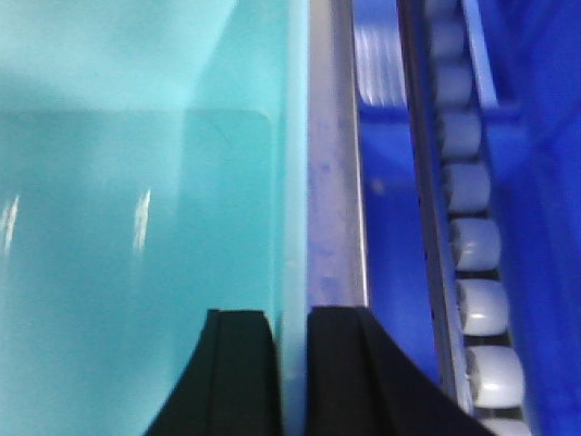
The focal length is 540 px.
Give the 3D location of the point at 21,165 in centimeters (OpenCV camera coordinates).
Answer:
(-11.5, -2.2, 23.0)

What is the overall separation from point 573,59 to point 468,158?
0.261 ft

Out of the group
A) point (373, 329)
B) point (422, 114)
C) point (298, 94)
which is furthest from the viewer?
point (422, 114)

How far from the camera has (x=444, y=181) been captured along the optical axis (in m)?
0.34

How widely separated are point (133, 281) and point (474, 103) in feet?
0.83

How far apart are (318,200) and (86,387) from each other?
0.444 feet

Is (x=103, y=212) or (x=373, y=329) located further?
(x=103, y=212)

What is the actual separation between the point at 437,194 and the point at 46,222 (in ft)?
0.73

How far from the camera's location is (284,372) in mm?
91

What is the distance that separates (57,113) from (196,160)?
0.219 ft

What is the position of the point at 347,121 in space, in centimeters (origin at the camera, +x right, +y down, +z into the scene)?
(3.2, -5.4, 29.9)

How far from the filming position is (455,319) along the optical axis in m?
0.30

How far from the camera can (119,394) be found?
0.713 feet

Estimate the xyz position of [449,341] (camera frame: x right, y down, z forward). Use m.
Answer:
(0.086, 0.067, 0.296)

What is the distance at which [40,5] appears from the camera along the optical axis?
0.22 meters

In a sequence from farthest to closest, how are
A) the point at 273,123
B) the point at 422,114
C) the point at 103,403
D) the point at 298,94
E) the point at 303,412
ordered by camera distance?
the point at 422,114, the point at 273,123, the point at 103,403, the point at 298,94, the point at 303,412

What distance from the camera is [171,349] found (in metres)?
0.22

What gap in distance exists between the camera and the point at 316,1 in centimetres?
33.0

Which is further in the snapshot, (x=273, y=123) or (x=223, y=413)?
(x=273, y=123)

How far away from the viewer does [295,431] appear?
7.6 centimetres

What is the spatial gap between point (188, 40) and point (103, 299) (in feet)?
0.38

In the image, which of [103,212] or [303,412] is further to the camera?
[103,212]

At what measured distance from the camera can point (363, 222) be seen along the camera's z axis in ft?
0.91
